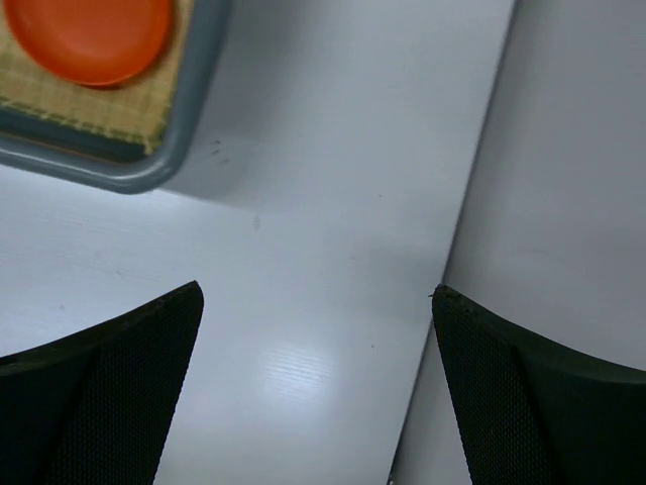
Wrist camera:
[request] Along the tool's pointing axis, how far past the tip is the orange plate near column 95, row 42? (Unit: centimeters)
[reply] 31.4 centimeters
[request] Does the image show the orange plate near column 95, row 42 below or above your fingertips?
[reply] above
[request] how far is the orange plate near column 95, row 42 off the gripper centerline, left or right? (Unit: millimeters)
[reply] 230 millimeters to the left
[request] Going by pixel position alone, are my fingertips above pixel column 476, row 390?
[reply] yes
